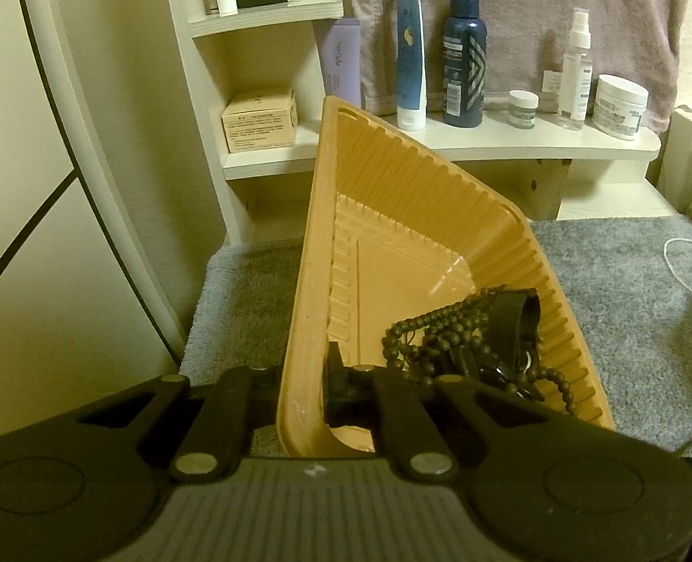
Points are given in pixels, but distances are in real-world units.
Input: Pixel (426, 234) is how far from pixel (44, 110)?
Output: roughly 38.6 cm
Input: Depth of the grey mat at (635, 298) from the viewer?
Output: roughly 30.9 cm
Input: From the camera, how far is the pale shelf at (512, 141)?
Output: roughly 33.4 cm
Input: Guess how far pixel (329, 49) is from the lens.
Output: roughly 29.5 cm
